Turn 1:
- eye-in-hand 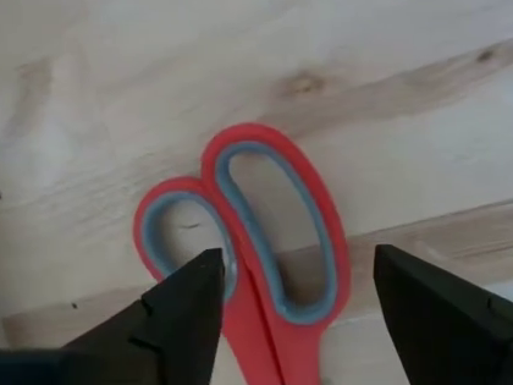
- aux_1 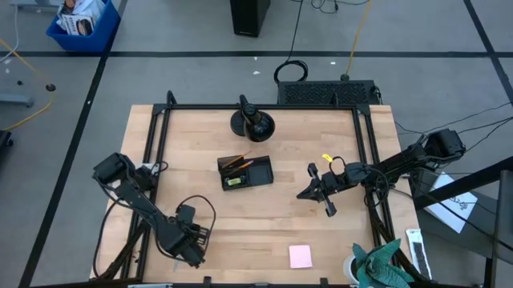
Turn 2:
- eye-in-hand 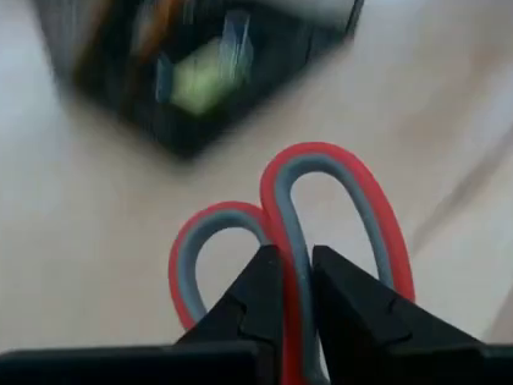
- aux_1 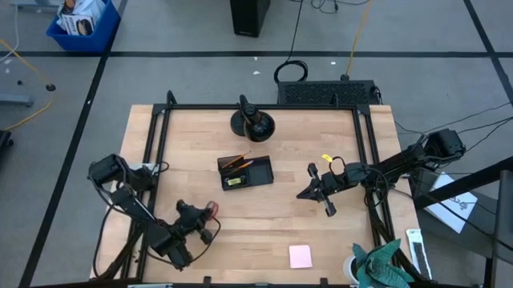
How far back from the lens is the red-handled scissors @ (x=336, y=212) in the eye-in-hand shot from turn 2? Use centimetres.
Approximately 19.8 cm.
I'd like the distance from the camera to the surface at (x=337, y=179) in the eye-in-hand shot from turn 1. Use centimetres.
Its depth is about 14.0 cm.
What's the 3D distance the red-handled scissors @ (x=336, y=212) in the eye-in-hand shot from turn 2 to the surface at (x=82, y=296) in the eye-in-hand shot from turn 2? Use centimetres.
Somewhere around 12.1 cm.
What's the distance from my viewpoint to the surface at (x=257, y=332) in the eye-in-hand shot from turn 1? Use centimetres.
Approximately 15.2 cm.
